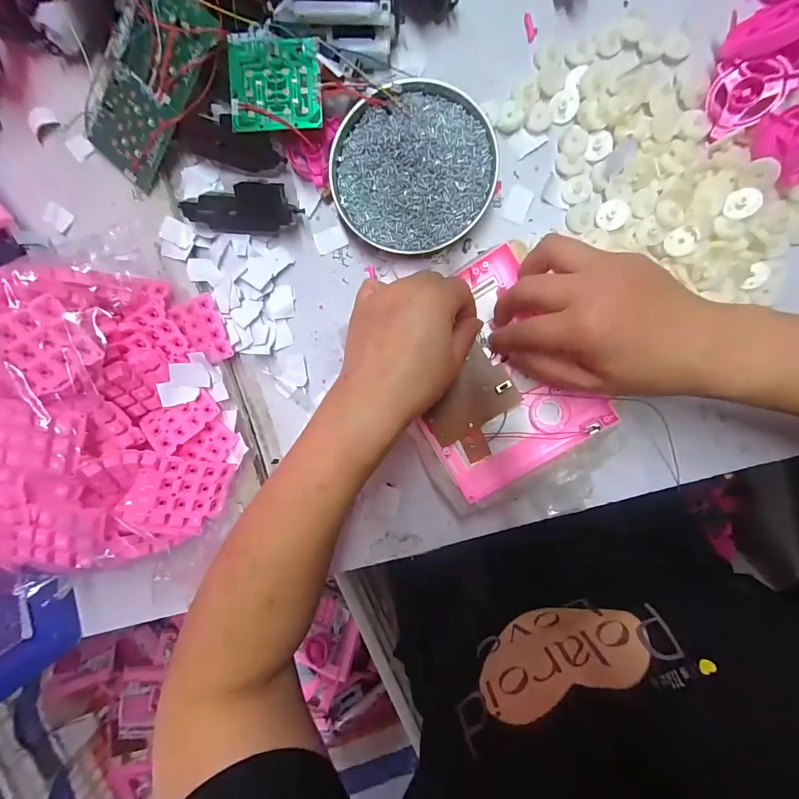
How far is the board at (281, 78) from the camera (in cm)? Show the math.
Opposite edges: (275, 36), (275, 131)
Real size ≈ 7.6 cm
Size in pixels = 131 - 36 = 95 px
Focal length ≈ 370 px
Depth = focal length · real size / size in pixels = 370 · 7.6 / 95 = 29.6 cm
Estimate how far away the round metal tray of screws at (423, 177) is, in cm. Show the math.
Opposite edges: (412, 78), (412, 256)
Real size ≈ 15.1 cm
Size in pixels = 256 - 78 = 178 px
Depth = focal length · real size / size in pixels = 370 · 15.1 / 178 = 31.4 cm
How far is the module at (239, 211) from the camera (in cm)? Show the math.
Opposite edges: (178, 207), (298, 207)
Real size ≈ 10.6 cm
Size in pixels = 298 - 178 = 120 px
Depth = focal length · real size / size in pixels = 370 · 10.6 / 120 = 32.7 cm
